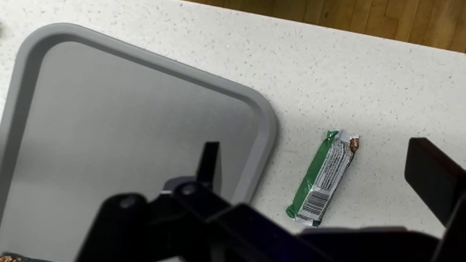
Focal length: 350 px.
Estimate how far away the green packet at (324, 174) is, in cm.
45.9
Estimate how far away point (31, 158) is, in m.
0.420
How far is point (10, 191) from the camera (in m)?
0.427
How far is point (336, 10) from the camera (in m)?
1.268
